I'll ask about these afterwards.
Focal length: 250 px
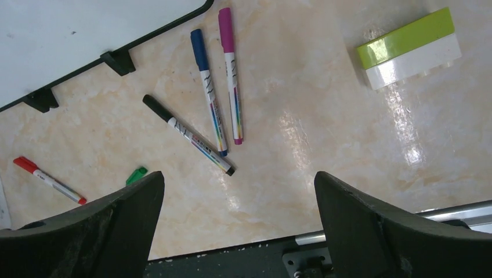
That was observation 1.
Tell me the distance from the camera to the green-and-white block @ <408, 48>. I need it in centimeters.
About 19.5 cm
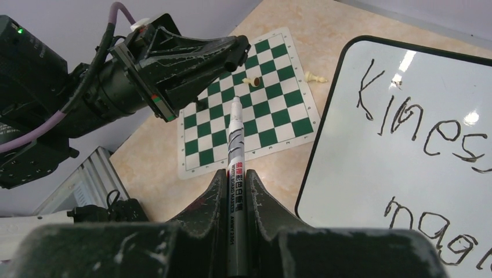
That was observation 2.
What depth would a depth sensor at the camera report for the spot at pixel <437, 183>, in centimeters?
About 26.6 cm
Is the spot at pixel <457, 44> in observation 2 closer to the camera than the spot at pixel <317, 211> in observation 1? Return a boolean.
False
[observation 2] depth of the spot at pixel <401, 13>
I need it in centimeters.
About 53.3 cm
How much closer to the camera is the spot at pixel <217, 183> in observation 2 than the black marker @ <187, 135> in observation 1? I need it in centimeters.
18.7 cm
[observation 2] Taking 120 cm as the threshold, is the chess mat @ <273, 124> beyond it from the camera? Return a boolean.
False
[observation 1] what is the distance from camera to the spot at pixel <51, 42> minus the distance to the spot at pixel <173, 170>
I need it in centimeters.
About -7.5 cm
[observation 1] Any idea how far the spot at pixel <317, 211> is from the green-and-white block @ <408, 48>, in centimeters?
About 19.0 cm
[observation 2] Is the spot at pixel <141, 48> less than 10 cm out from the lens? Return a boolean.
False
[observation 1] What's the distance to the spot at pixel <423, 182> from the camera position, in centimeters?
About 25.1 cm
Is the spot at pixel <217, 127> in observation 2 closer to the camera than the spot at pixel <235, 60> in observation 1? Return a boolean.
False
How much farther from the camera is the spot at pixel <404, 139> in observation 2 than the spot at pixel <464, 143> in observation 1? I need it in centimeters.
4.5 cm
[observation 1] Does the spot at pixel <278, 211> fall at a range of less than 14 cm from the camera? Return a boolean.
False
